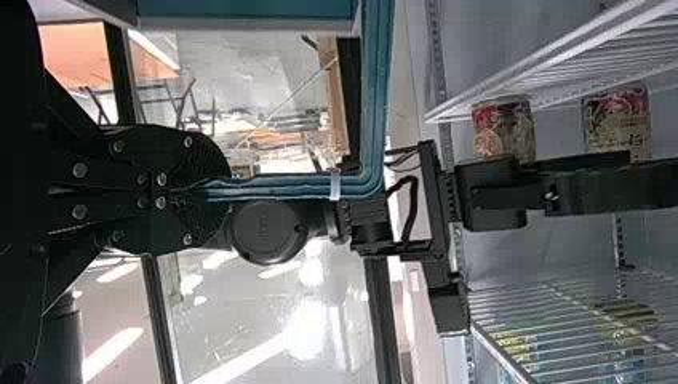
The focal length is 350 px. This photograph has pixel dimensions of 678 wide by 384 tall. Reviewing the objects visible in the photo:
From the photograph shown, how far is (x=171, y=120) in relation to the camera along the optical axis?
4.966 feet
